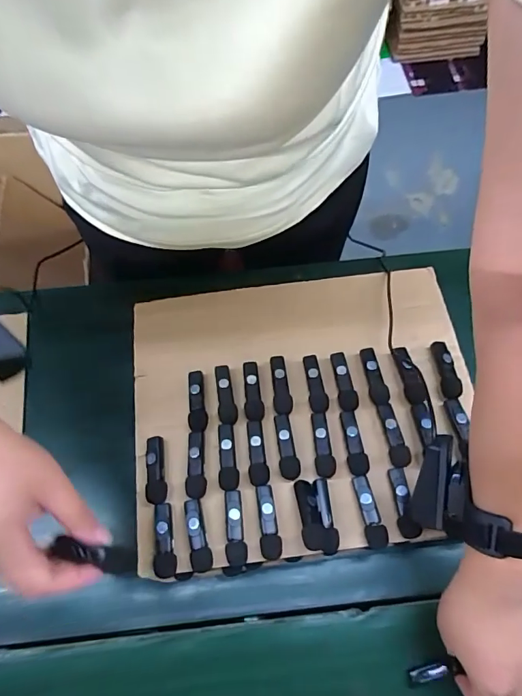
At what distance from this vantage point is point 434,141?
166.8cm

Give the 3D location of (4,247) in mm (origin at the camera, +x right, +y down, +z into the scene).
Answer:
(-444, -167, 792)

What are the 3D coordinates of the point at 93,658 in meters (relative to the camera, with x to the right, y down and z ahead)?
(-0.160, 0.298, 0.381)

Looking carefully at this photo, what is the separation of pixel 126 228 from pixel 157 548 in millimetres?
326

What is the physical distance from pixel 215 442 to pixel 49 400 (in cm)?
20.2

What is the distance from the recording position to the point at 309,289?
0.530m

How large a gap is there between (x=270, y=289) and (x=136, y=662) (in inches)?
16.42

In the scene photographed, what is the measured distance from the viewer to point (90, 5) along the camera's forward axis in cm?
21.7

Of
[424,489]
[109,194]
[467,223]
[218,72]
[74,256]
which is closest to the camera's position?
[218,72]

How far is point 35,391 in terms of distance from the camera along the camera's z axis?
1.553 ft

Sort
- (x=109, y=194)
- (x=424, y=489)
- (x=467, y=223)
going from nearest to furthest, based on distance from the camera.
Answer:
(x=424, y=489), (x=109, y=194), (x=467, y=223)

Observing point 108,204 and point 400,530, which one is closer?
point 400,530

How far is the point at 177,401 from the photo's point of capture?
0.448 metres

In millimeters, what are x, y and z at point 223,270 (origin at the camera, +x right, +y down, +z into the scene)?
(-56, -112, 681)

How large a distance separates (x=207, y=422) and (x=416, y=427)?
209 mm

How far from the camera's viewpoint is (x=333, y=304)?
516mm

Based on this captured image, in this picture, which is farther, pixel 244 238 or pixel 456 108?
pixel 456 108

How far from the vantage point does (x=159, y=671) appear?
0.372m

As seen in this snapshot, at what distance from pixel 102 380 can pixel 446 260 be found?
1.426ft

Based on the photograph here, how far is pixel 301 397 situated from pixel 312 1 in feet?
1.008

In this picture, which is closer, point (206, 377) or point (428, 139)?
point (206, 377)

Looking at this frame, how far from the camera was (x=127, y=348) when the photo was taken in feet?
1.878

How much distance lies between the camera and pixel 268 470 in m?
0.402
